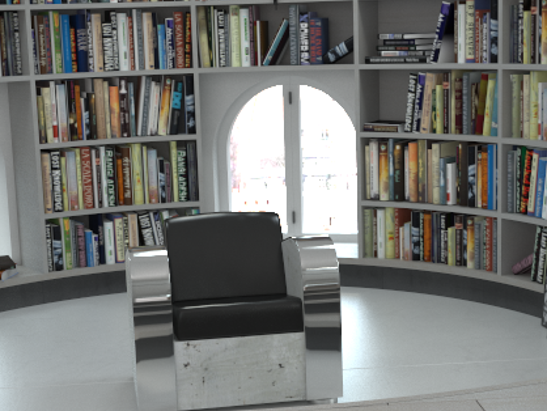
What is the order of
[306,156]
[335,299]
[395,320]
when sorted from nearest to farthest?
[335,299] → [395,320] → [306,156]

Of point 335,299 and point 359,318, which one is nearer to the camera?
point 335,299

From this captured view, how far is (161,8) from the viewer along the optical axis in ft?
22.7

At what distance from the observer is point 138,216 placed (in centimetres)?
682

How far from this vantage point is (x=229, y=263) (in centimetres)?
496

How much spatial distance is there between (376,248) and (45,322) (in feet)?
6.31

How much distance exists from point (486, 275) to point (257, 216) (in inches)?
66.2

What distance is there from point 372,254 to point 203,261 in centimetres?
196

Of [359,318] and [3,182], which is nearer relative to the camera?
[359,318]

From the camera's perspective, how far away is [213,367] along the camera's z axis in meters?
4.53

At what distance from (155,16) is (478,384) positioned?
3021 mm

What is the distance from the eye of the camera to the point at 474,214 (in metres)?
6.21

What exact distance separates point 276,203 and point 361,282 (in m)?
24.6

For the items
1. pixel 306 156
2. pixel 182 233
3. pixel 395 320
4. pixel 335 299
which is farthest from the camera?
pixel 306 156

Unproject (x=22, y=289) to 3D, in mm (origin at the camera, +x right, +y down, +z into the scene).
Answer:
(-1399, 473, 6482)

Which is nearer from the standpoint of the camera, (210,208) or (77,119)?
(77,119)

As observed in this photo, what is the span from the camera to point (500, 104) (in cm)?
598

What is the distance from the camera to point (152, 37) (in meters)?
6.70

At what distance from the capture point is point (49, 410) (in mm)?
4703

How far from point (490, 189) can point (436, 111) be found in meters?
0.53

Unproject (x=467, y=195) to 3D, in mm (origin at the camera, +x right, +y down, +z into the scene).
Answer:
(1054, -52, 6283)

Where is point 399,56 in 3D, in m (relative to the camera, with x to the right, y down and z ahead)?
(0.69, -0.81, 6.39)

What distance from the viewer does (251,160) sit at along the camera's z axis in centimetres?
3086
